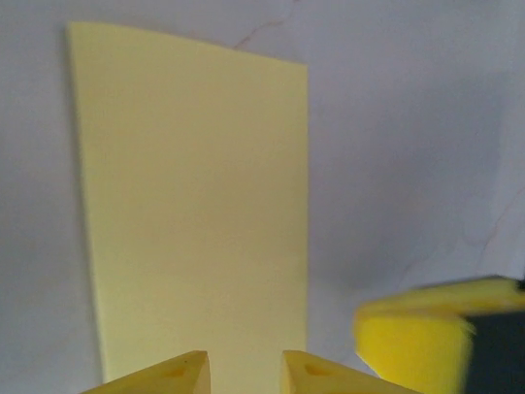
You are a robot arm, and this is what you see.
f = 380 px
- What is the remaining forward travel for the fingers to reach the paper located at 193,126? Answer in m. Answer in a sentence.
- Moving straight along its axis, the tool tip reaches the level of the paper located at 193,126 after 0.065 m.
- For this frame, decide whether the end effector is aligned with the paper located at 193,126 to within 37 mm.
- No.
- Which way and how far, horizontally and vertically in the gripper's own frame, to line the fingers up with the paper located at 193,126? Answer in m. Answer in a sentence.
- The gripper should go 0.018 m to the left and 0.046 m up.
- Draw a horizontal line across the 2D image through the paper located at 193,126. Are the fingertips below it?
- Yes.
